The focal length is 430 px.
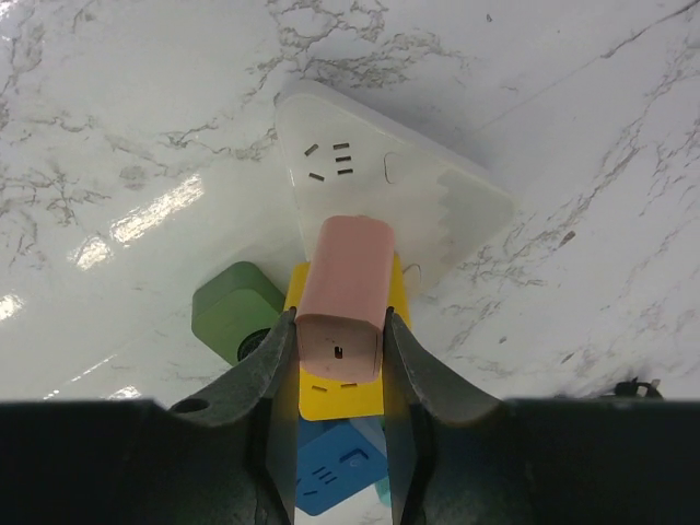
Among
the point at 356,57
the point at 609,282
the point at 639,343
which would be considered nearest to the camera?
the point at 356,57

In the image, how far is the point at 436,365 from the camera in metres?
0.10

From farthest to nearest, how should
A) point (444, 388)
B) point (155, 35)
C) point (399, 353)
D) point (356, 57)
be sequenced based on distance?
point (356, 57), point (155, 35), point (399, 353), point (444, 388)

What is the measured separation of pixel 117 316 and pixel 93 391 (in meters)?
0.06

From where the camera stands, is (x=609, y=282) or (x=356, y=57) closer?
(x=356, y=57)

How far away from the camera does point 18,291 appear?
9.20 inches

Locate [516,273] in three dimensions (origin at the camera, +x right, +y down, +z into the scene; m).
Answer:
(0.125, 0.008, 0.315)

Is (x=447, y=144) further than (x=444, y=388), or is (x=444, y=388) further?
(x=447, y=144)

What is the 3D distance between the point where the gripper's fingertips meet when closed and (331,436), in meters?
0.10

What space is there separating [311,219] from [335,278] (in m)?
0.09

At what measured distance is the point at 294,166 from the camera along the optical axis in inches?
8.14

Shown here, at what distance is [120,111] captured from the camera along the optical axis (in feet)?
0.67

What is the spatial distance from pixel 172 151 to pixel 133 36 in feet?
0.17

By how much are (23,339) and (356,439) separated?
20.1 cm

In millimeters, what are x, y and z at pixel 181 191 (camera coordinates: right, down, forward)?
(-90, -38, 229)

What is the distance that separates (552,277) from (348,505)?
285mm

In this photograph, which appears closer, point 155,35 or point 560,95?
point 155,35

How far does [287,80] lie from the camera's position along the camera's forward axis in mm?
214

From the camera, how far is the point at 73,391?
0.896ft

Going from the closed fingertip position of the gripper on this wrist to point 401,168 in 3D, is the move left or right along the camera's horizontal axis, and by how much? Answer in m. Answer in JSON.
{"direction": "right", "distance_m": 0.028}

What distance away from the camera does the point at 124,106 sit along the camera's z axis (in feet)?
0.67

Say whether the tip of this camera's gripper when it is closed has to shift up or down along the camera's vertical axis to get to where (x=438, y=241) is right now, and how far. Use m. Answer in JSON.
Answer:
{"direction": "up", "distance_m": 0.033}

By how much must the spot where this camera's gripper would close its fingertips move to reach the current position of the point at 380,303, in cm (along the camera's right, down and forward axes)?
(1.2, -0.8, -1.8)

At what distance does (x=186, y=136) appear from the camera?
0.708 feet

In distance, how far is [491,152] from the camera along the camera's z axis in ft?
0.86

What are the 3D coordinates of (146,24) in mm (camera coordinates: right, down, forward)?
(-90, -107, 189)

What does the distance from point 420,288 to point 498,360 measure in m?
0.15
